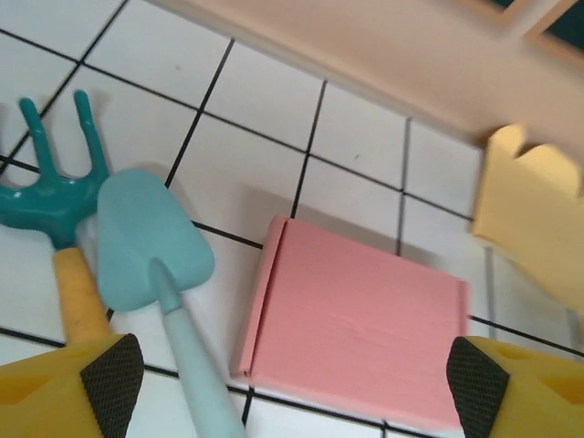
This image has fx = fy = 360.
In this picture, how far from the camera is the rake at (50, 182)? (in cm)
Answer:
23.6 cm
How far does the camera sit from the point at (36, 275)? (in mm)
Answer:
218 mm
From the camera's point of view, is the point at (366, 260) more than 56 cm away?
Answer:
no
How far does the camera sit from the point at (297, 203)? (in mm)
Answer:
301 mm
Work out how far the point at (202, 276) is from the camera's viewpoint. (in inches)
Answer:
9.7 in
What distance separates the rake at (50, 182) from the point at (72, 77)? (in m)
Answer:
0.098 m
